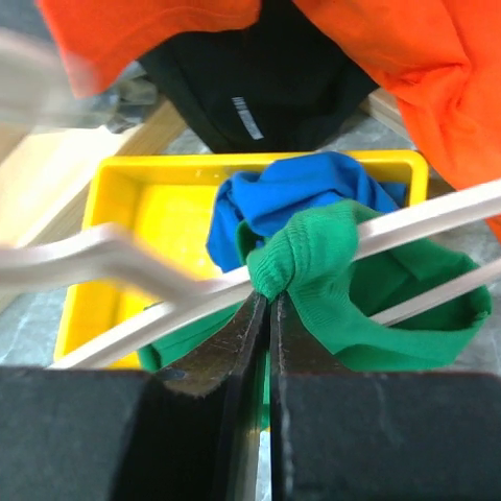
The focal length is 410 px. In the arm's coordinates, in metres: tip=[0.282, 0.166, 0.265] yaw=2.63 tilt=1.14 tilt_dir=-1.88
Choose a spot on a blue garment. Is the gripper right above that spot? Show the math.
Blue garment: at (293, 185)
Going straight down, the gripper lands at: (394, 325)
Offset right in the image ≈ -0.059 m
Offset up in the image ≈ 0.111 m
Image right, in the arm's axes = (cos(yaw), sin(yaw)) = (cos(2.63), sin(2.63)) = (-0.872, 0.490)
Image up, in the arm's axes = (-sin(yaw), cos(yaw)) = (-0.490, -0.872)
Move = offset right × image right + offset up × image up = -0.059 × (-0.872, 0.490) + 0.111 × (-0.490, -0.872) = (-0.003, -0.126) m
Target = tip + move = (0.282, 0.166) + (-0.003, -0.126) = (0.279, 0.040) m
Distance to move = √((-0.003)² + (-0.126)²) = 0.126 m
Lined up (within 0.02 m)? 0.126 ≥ 0.02, so no
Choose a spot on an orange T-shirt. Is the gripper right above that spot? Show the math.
Orange T-shirt: at (498, 86)
Going straight down, the gripper lands at: (394, 325)
Offset right in the image ≈ 0.105 m
Offset up in the image ≈ 0.200 m
Image right, in the arm's axes = (cos(yaw), sin(yaw)) = (cos(2.63), sin(2.63)) = (-0.872, 0.490)
Image up, in the arm's axes = (-sin(yaw), cos(yaw)) = (-0.490, -0.872)
Move = offset right × image right + offset up × image up = 0.105 × (-0.872, 0.490) + 0.200 × (-0.490, -0.872) = (-0.190, -0.123) m
Target = tip + move = (0.282, 0.166) + (-0.190, -0.123) = (0.092, 0.043) m
Distance to move = √((-0.190)² + (-0.123)²) = 0.226 m
Lined up (within 0.02 m)? 0.226 ≥ 0.02, so no
